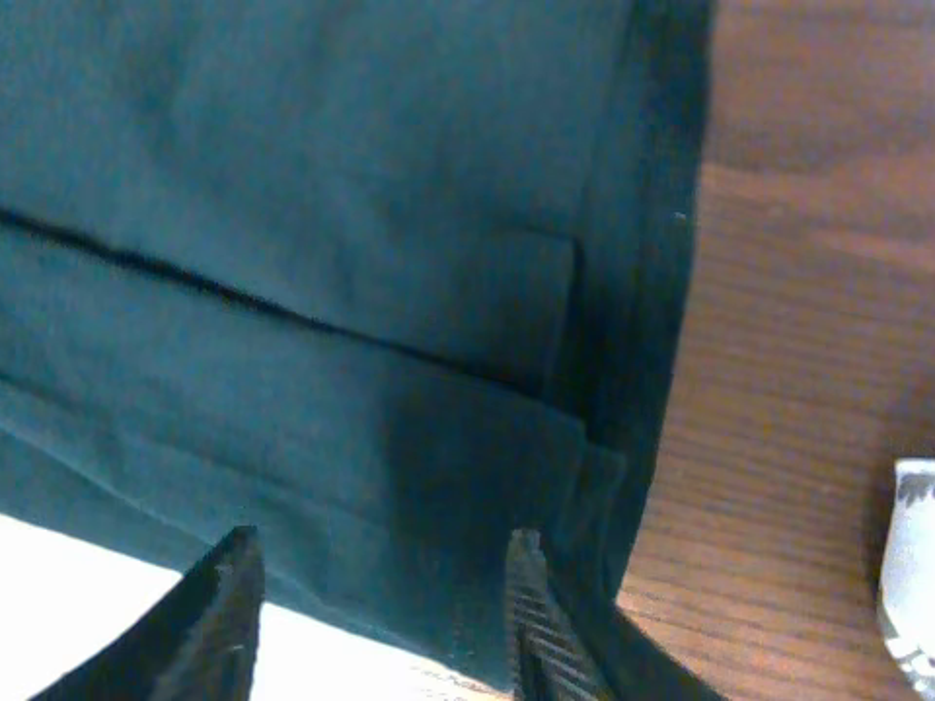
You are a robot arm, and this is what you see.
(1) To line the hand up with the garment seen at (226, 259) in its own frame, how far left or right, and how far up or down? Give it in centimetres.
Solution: 3.8 left, then 2.7 up
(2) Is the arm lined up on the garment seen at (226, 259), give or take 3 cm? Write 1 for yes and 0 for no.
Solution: 0
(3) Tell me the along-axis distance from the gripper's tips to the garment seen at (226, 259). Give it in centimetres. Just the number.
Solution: 7.5
